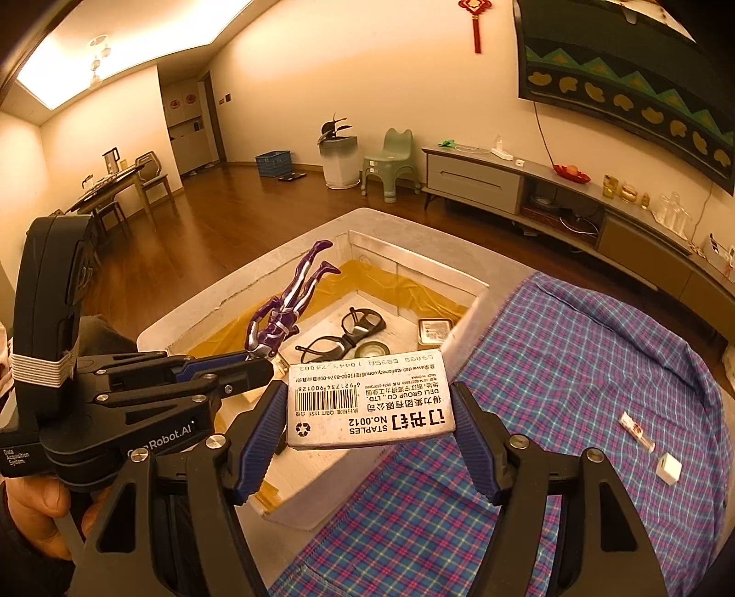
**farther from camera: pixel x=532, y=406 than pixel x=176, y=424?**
Yes

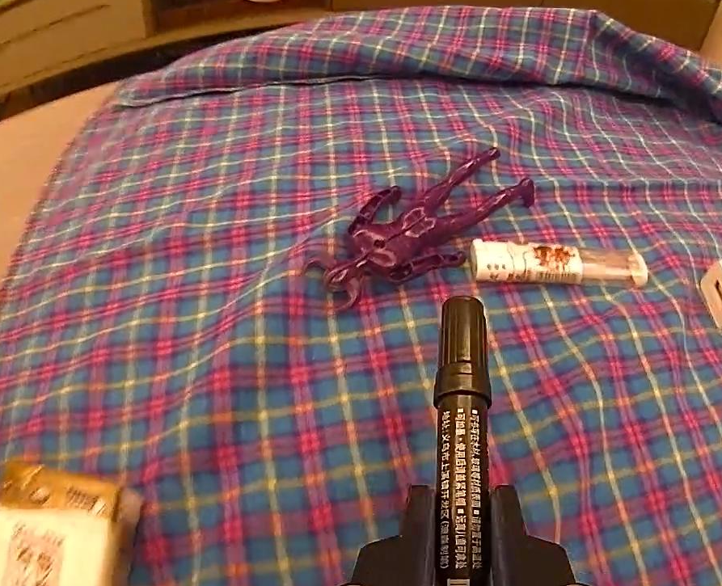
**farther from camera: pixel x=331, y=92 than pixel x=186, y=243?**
Yes

